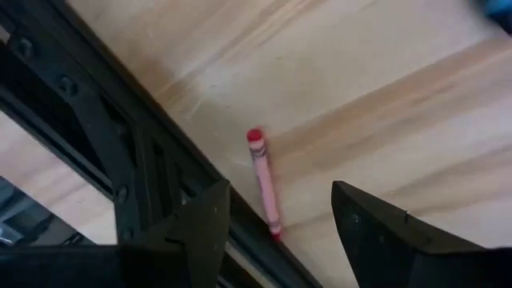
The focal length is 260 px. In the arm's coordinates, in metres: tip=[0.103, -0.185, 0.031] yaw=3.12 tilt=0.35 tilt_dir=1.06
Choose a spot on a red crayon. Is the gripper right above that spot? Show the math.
Red crayon: at (264, 183)
Spot straight below the gripper: (289, 137)
Error right in the picture ≈ -0.013 m
Error up in the picture ≈ -0.035 m
Picture right, in the arm's axes = (cos(yaw), sin(yaw)) = (cos(3.12), sin(3.12)) = (-1.000, 0.022)
Picture up, in the arm's axes = (-sin(yaw), cos(yaw)) = (-0.022, -1.000)
Move = error right × picture right + error up × picture up = -0.013 × (-1.000, 0.022) + (-0.035) × (-0.022, -1.000) = (0.014, 0.035) m
Target = tip + move = (0.103, -0.185) + (0.014, 0.035) = (0.117, -0.150) m
Distance to move = √(0.014² + 0.035²) = 0.038 m
Lined up (within 0.02 m)? 0.038 ≥ 0.02, so no
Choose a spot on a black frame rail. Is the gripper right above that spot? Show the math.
Black frame rail: at (120, 167)
Spot straight below the gripper: (289, 137)
Error right in the picture ≈ -0.076 m
Error up in the picture ≈ 0.000 m
Picture right, in the arm's axes = (cos(yaw), sin(yaw)) = (cos(3.12), sin(3.12)) = (-1.000, 0.022)
Picture up, in the arm's axes = (-sin(yaw), cos(yaw)) = (-0.022, -1.000)
Move = error right × picture right + error up × picture up = -0.076 × (-1.000, 0.022) + 0.000 × (-0.022, -1.000) = (0.076, -0.002) m
Target = tip + move = (0.103, -0.185) + (0.076, -0.002) = (0.179, -0.187) m
Distance to move = √(0.076² + (-0.002)²) = 0.076 m
Lined up (within 0.02 m)? 0.076 ≥ 0.02, so no
